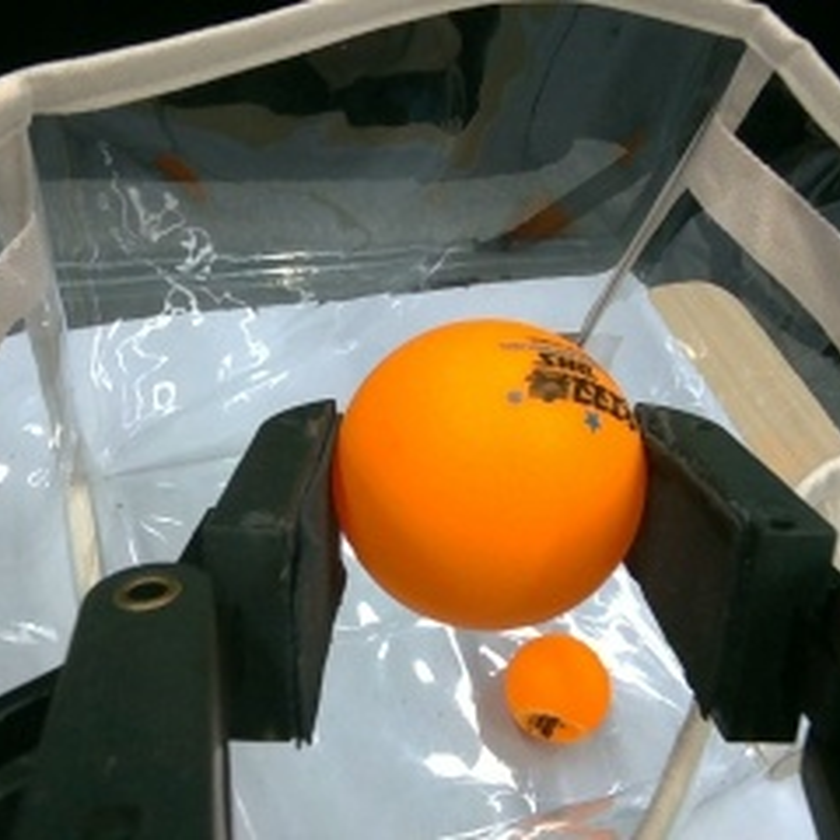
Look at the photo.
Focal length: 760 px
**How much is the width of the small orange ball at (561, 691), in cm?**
3.7 cm

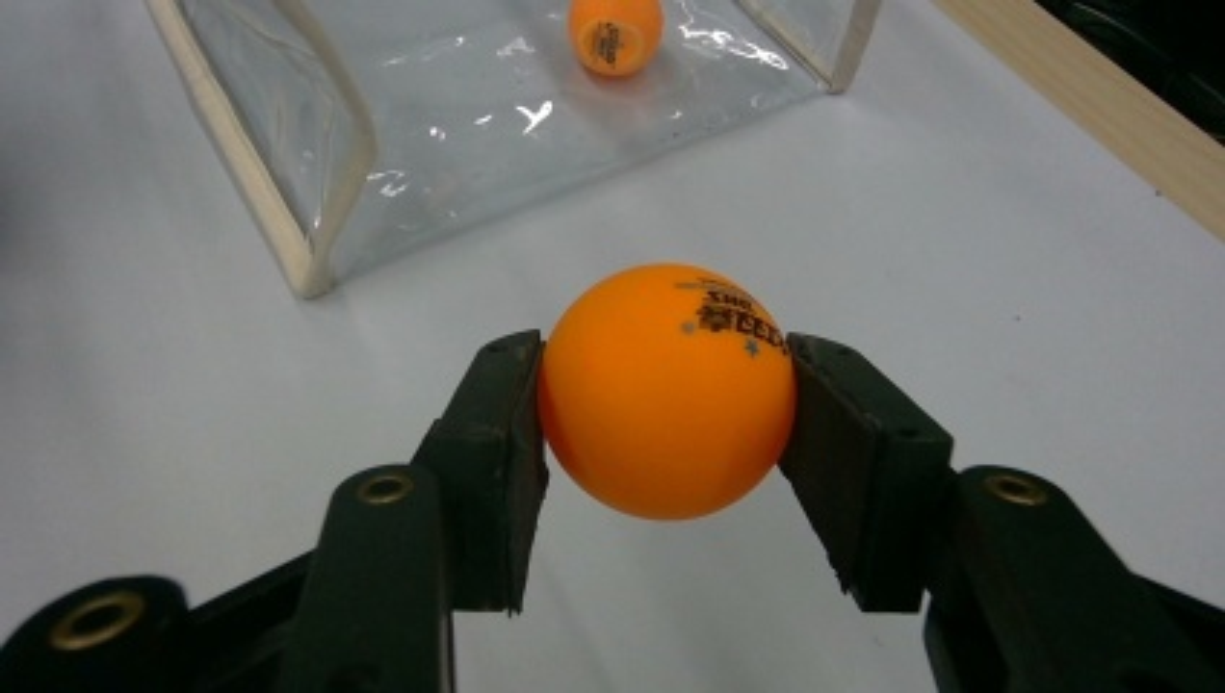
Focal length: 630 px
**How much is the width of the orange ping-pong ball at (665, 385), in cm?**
3.5 cm

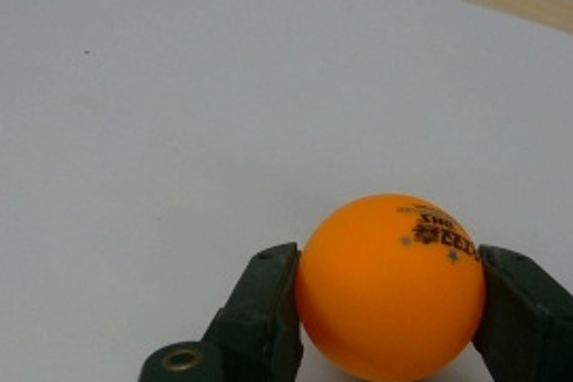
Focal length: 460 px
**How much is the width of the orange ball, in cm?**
3.6 cm

